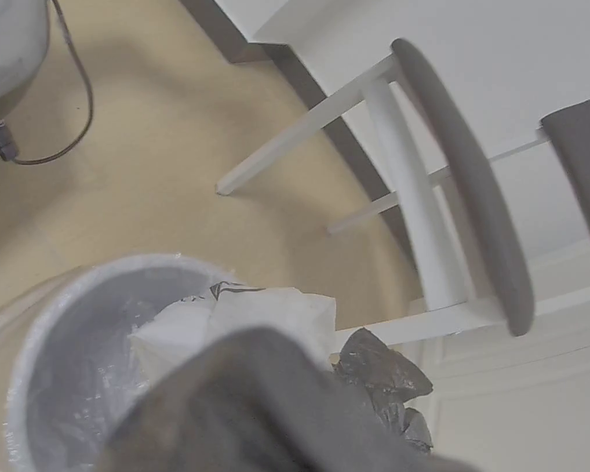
**Question:** Determine the additional camera distance of pixel [341, 189] over pixel [508, 310]. Use cm. Reply in plain English.
**Answer:** Subtracting the depth of pixel [508, 310] from that of pixel [341, 189] gives 80.6 cm.

**Question:** How far from the camera would you say pixel [475, 456] is? Use cm. Reply in plain English.
**Answer:** The camera sees pixel [475, 456] at a depth of 50.9 cm.

**Question:** I'm trying to figure out if pixel [463, 70] or pixel [385, 229] is closer to the camera. Which? Reply in plain English.
**Answer:** Of pixel [463, 70] and pixel [385, 229], the shallower in depth is pixel [463, 70].

**Question:** For this image, determine the depth of pixel [412, 153]. Use cm. Reply in plain English.
**Answer:** The z-distance from the camera to pixel [412, 153] is 32.4 cm.

